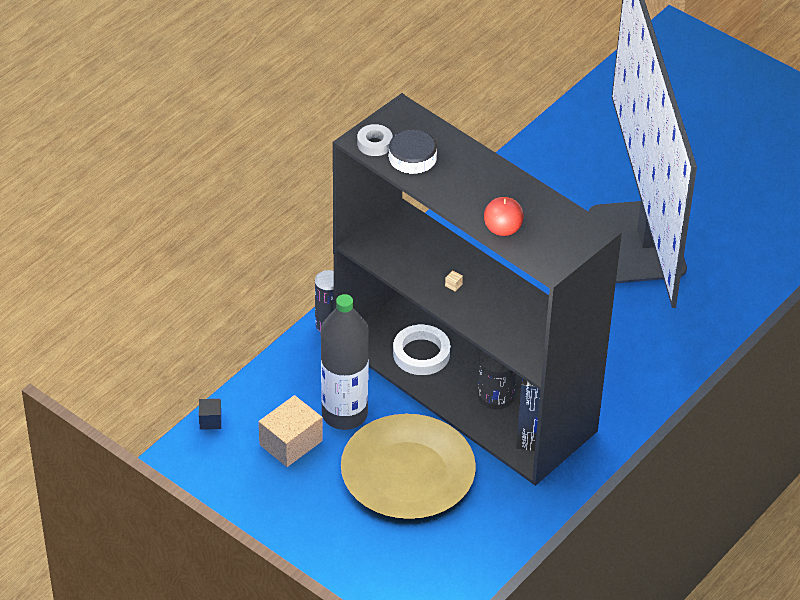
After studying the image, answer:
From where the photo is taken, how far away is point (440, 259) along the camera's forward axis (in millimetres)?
4408

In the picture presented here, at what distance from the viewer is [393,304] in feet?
15.379

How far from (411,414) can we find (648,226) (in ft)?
2.182

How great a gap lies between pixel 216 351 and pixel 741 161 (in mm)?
1281

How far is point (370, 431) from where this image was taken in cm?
444.9

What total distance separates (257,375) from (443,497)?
46.6cm

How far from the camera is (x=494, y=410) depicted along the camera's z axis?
177.30 inches

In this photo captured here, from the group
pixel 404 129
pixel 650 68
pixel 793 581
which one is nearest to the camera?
pixel 404 129

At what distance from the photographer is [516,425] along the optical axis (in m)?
4.479

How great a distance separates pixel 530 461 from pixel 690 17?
1359 mm

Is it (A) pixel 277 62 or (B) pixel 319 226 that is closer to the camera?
(B) pixel 319 226

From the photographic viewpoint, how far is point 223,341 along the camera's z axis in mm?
5434

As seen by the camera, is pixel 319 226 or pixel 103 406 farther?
pixel 319 226

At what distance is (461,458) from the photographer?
14.475ft

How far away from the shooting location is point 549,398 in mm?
4229

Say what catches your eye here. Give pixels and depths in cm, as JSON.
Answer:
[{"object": "cube", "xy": [210, 413], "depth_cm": 444.4}]

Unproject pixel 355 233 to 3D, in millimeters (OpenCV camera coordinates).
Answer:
(-84, -125, 4450)

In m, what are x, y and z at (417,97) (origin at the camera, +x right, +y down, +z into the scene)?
(0.044, -0.515, 6.015)
